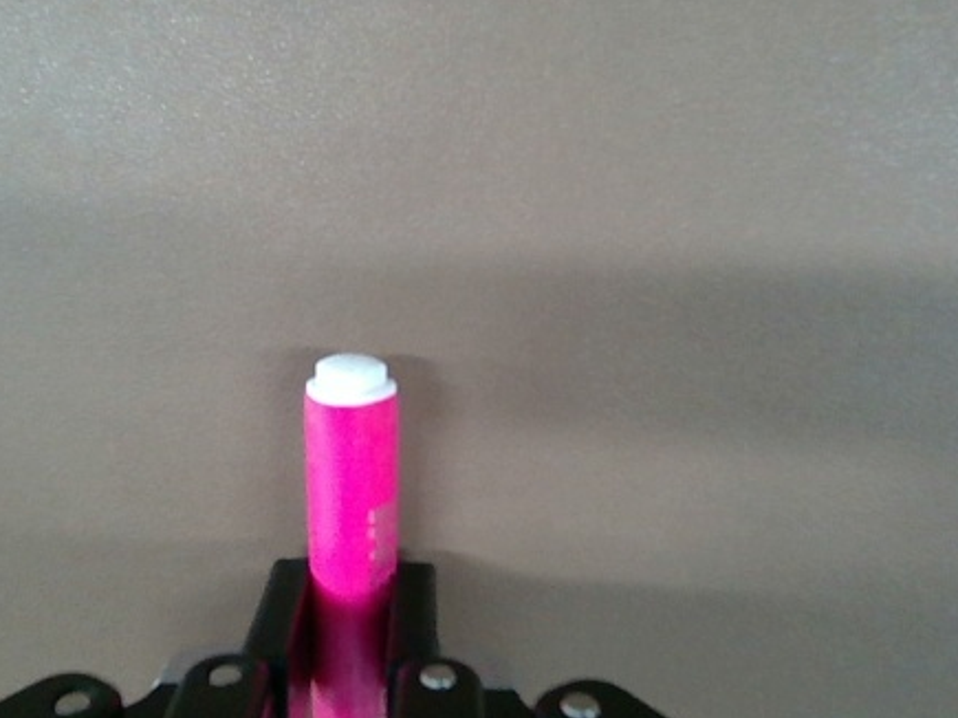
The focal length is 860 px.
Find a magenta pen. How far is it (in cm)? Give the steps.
Pixel: (353, 408)
Opposite edges: (313, 593), (388, 593)
Size in pixels = 388 - 313 = 75 px
Physical size: about 1.3 cm
Depth = focal length * physical size / size in pixels = 860 * 1.3 / 75 = 14.9 cm
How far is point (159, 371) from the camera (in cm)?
16.2
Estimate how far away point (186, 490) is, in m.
0.165
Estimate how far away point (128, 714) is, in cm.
11.6
